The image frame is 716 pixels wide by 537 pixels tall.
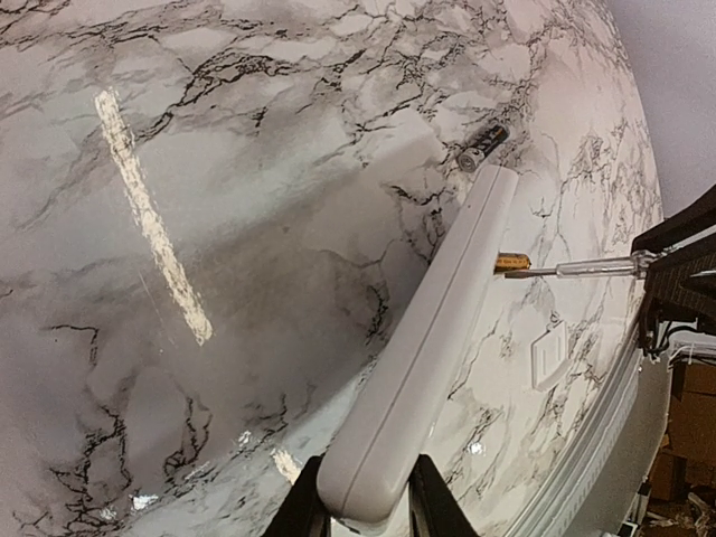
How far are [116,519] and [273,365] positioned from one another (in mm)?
77

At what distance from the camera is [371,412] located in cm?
7.1

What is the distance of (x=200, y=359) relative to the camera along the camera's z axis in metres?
0.105

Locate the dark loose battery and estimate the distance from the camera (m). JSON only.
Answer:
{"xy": [481, 145], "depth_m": 0.170}

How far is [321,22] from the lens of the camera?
4.93 inches

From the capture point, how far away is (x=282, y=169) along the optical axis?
0.120 m

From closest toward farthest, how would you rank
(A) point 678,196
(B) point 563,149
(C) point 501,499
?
(C) point 501,499, (B) point 563,149, (A) point 678,196

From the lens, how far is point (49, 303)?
79mm

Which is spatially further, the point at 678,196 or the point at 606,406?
the point at 678,196

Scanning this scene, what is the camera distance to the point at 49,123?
7.5cm

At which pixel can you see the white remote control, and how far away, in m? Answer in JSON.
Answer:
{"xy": [431, 336], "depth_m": 0.083}

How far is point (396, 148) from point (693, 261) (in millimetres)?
130

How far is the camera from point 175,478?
3.89 inches

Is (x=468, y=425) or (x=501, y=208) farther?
(x=468, y=425)

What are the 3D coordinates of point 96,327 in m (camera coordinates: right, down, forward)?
(-0.075, 0.014, 0.087)

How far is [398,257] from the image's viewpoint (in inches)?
5.89

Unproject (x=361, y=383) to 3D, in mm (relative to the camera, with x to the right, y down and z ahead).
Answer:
(-1, 41, 140)

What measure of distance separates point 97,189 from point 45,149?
0.070 feet

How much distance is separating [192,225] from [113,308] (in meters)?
0.034
